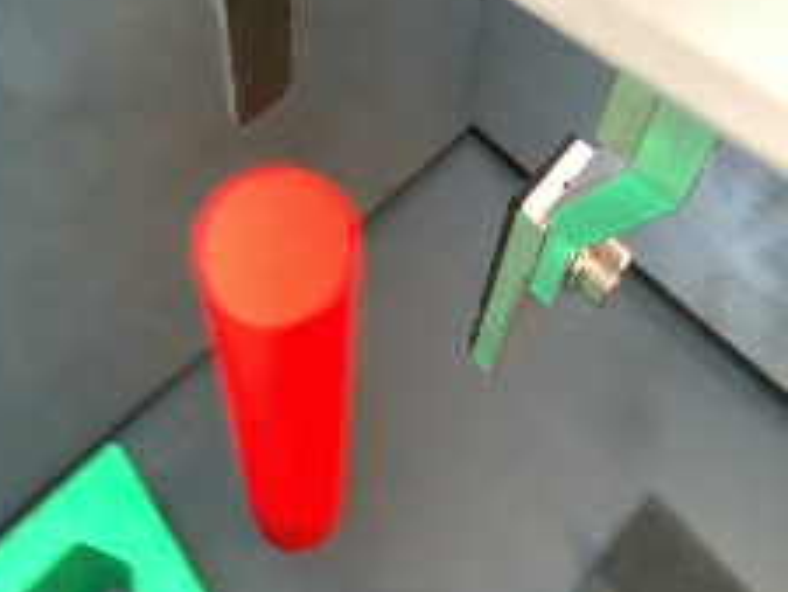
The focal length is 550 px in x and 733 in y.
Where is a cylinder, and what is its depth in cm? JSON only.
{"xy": [274, 250], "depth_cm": 17.1}
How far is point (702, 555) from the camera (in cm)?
24.4
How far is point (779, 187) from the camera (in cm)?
31.3
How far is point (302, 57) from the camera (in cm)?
34.4
